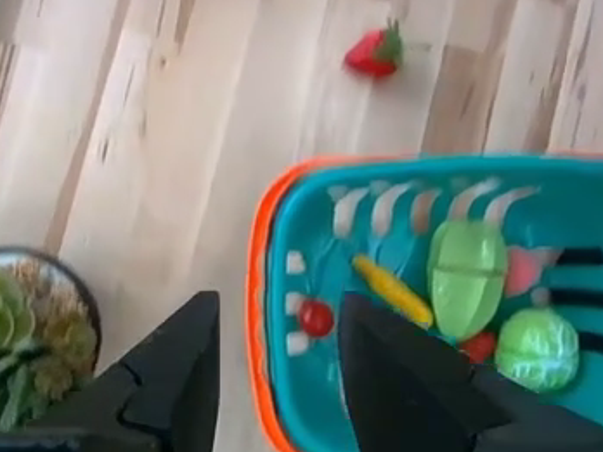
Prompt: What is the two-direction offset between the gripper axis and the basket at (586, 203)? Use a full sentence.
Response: Move the gripper 199 millimetres to the right and 48 millimetres down.

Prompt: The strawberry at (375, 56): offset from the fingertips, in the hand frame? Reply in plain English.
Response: Roughly 79 millimetres to the right, 33 millimetres up and 286 millimetres forward.

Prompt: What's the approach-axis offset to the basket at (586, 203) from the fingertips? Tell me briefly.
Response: Something like 223 millimetres.

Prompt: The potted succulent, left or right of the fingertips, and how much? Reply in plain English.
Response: 138 millimetres to the left to line up with the potted succulent.

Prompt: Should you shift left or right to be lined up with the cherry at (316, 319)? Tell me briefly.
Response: That's right.

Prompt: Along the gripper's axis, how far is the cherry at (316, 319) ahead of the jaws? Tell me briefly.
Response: 224 millimetres in the pointing direction.

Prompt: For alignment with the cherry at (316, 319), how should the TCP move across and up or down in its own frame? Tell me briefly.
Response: It's 40 millimetres to the right and 127 millimetres down.

